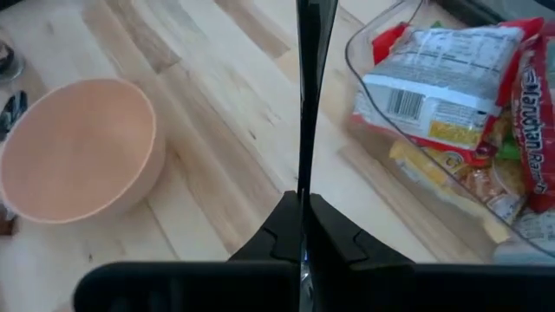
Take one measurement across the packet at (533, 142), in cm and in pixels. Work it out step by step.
Physical size ≈ 12.6 cm
Edges: (533, 42), (533, 210)
Size in pixels = 210 − 42 = 168 px
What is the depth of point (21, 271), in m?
0.293
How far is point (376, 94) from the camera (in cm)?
26.2
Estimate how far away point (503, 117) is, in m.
0.223
